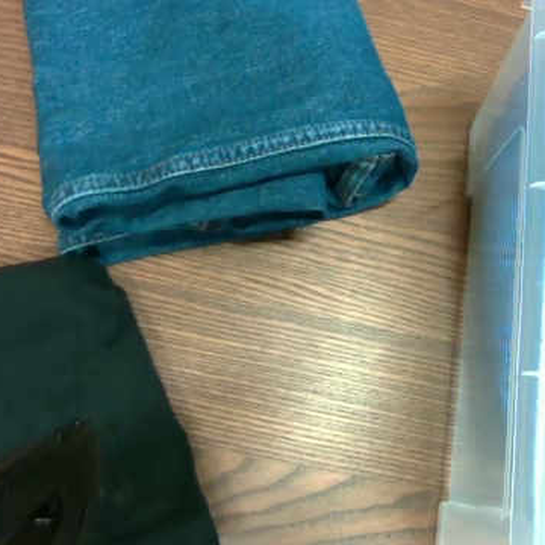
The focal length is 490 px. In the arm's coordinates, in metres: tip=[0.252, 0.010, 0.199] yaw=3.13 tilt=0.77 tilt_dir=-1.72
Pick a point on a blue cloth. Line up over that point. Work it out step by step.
Blue cloth: pixel (224, 135)
Going straight down, the gripper lands at: (283, 433)
Error right in the image ~ -0.041 m
Error up in the image ~ 0.154 m
Image right, in the arm's axes = (cos(yaw), sin(yaw)) = (cos(3.13), sin(3.13)) = (-1.000, 0.012)
Image up, in the arm's axes = (-sin(yaw), cos(yaw)) = (-0.012, -1.000)
Move = error right * image right + error up * image up = -0.041 * (-1.000, 0.012) + 0.154 * (-0.012, -1.000) = (0.039, -0.154) m
New position = tip + move = (0.252, 0.010) + (0.039, -0.154) = (0.291, -0.144) m
Length of the move = sqrt(0.039**2 + (-0.154)**2) = 0.159 m
Lined up before the move (within 0.02 m)? 0.159 >= 0.02, so no
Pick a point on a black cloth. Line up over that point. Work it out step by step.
Black cloth: pixel (43, 358)
Going straight down, the gripper lands at: (283, 433)
Error right in the image ~ -0.128 m
Error up in the image ~ 0.037 m
Image right, in the arm's axes = (cos(yaw), sin(yaw)) = (cos(3.13), sin(3.13)) = (-1.000, 0.012)
Image up, in the arm's axes = (-sin(yaw), cos(yaw)) = (-0.012, -1.000)
Move = error right * image right + error up * image up = -0.128 * (-1.000, 0.012) + 0.037 * (-0.012, -1.000) = (0.128, -0.039) m
New position = tip + move = (0.252, 0.010) + (0.128, -0.039) = (0.380, -0.029) m
Length of the move = sqrt(0.128**2 + (-0.039)**2) = 0.134 m
Lined up before the move (within 0.02 m)? 0.134 >= 0.02, so no
